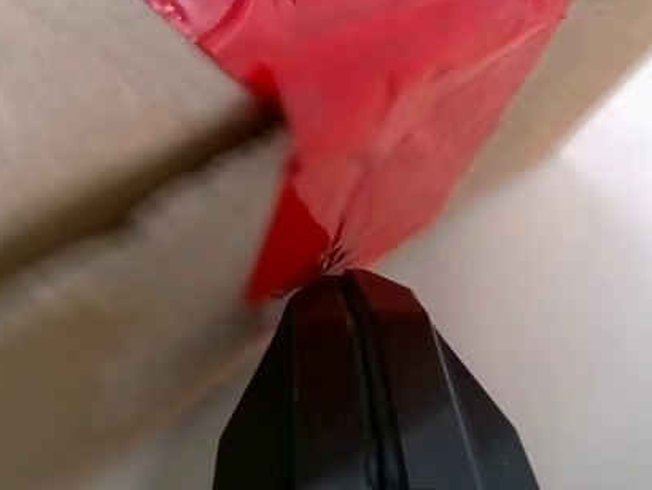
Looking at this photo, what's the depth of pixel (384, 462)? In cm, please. Around 6.0 cm.
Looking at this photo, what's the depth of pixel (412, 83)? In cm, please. Around 6.7 cm.
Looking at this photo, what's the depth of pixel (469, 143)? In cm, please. Around 9.9 cm.
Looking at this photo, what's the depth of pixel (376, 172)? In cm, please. Around 7.8 cm.
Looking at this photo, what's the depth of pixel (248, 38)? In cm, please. Around 6.2 cm.
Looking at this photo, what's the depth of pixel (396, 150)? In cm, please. Around 7.8 cm.
